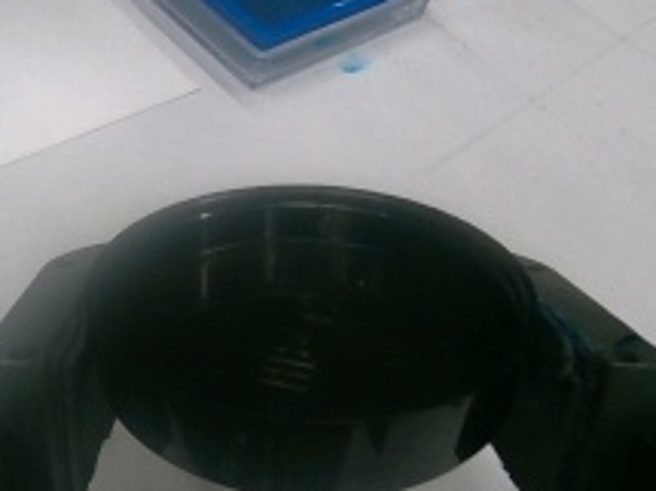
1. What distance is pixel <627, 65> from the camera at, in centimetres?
27.4 centimetres
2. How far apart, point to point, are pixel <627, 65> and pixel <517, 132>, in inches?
3.0 inches
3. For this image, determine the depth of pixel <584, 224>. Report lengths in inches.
8.3 inches
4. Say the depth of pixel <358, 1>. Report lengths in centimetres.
22.4 centimetres
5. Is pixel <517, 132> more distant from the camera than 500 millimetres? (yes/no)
no
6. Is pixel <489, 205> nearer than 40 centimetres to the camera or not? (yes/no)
yes
